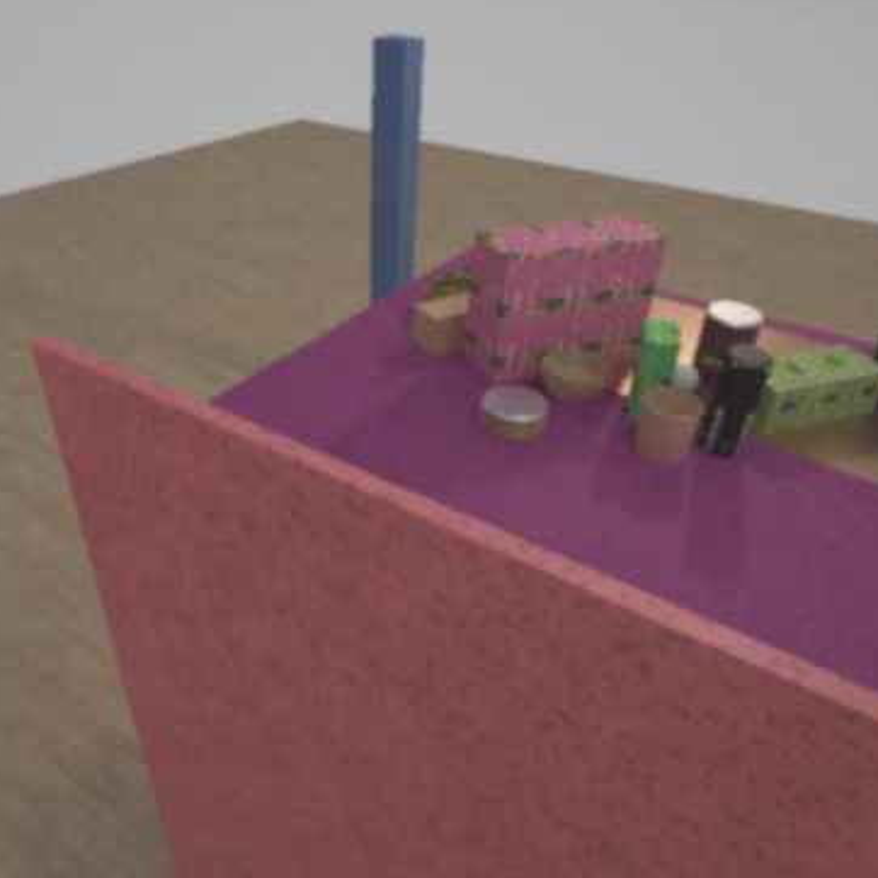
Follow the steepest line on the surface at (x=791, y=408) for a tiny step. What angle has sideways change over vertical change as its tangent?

0 degrees.

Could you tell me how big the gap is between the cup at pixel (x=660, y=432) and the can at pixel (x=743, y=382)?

1.8 cm.

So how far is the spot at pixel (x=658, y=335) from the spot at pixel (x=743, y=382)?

12.3 cm.

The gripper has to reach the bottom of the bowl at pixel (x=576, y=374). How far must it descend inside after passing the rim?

4.5 cm.

